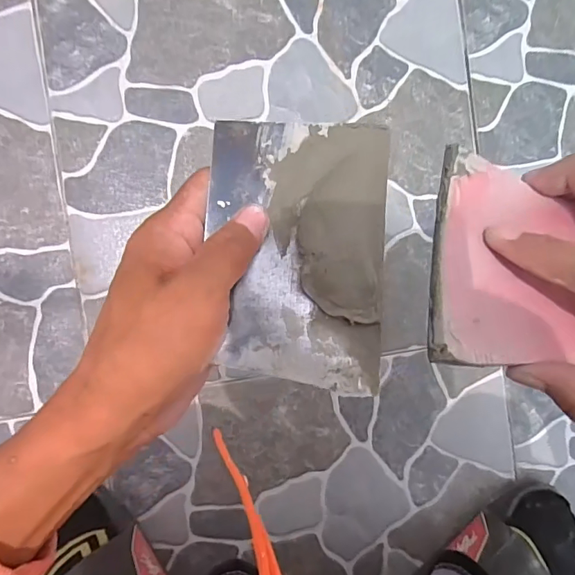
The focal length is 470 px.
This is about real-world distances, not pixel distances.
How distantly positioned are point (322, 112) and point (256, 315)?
291 millimetres

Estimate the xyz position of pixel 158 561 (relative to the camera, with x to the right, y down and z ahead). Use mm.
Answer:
(-120, 257, 444)

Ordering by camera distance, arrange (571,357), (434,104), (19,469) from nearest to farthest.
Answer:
(19,469), (571,357), (434,104)

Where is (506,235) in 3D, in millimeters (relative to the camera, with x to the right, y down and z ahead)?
(97, -23, 209)

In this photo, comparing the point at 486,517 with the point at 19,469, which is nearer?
the point at 19,469

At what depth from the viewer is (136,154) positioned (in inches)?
17.30

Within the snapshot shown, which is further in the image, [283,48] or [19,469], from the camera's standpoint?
[283,48]

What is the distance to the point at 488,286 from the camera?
216mm

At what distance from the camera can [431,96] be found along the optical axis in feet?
1.53

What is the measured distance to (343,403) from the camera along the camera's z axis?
473 millimetres

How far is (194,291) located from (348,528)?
38.0 centimetres

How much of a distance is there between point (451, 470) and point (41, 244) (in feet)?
1.49

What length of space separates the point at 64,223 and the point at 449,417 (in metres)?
0.42

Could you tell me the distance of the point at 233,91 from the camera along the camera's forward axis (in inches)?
17.53

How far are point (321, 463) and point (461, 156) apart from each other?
345mm

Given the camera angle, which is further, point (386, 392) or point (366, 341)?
point (386, 392)

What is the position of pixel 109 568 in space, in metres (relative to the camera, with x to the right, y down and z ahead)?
(-0.148, 0.233, 0.394)

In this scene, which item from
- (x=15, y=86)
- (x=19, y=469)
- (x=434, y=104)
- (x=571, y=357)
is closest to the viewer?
(x=19, y=469)

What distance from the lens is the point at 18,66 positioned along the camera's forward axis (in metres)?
0.42

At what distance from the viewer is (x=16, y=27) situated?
42.2 cm

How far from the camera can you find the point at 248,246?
22.6cm

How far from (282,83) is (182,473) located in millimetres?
383

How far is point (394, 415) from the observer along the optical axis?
47.6 cm
